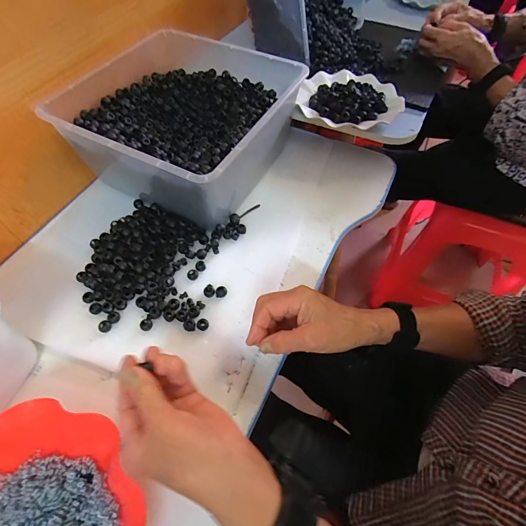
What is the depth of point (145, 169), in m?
0.46
